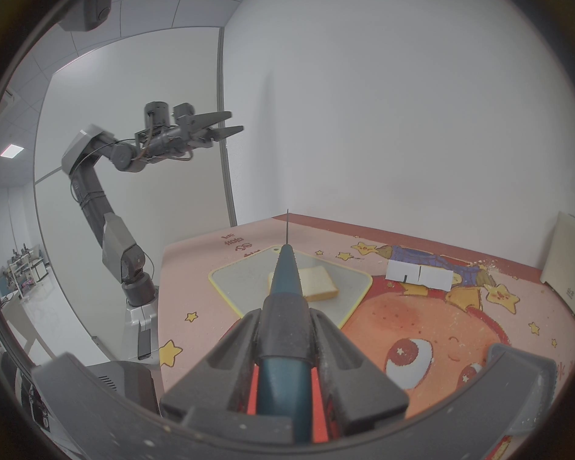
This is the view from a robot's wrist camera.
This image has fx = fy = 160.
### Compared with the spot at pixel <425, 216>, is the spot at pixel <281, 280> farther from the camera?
No

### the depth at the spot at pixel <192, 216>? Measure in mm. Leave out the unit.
571

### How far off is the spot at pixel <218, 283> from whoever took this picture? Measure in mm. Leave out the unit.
271

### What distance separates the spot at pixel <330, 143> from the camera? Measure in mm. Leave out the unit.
543

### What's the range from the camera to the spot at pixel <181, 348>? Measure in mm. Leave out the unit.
140

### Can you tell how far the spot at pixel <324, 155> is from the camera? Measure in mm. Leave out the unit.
577

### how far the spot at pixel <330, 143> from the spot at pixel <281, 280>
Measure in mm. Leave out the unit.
598

